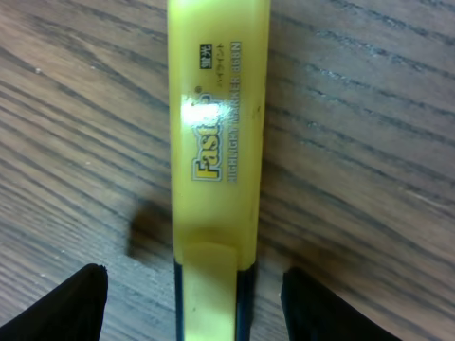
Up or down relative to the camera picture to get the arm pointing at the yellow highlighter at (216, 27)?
up
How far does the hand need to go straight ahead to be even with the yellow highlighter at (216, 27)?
0.6 cm
